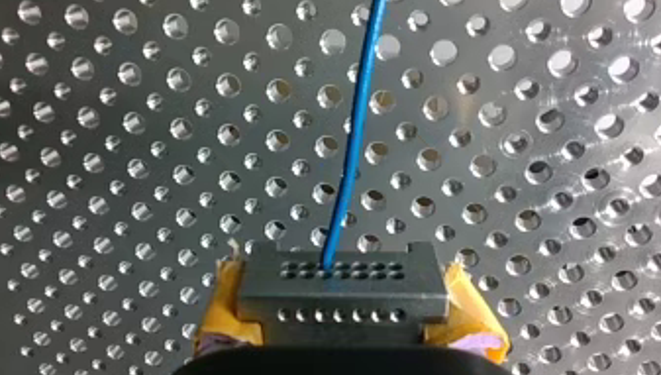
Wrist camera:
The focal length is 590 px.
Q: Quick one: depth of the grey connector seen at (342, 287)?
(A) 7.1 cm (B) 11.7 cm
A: (B) 11.7 cm
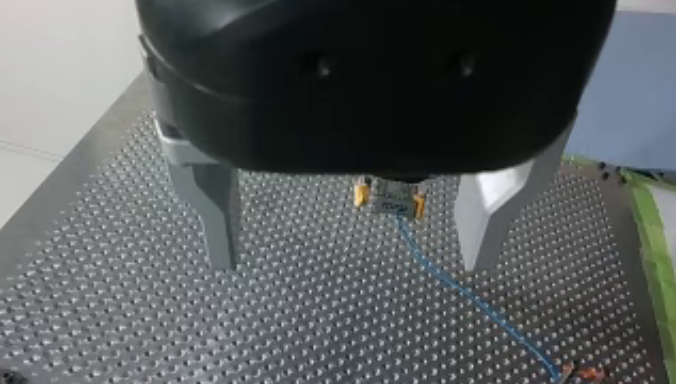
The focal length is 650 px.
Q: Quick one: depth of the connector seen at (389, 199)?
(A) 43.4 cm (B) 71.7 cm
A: (B) 71.7 cm
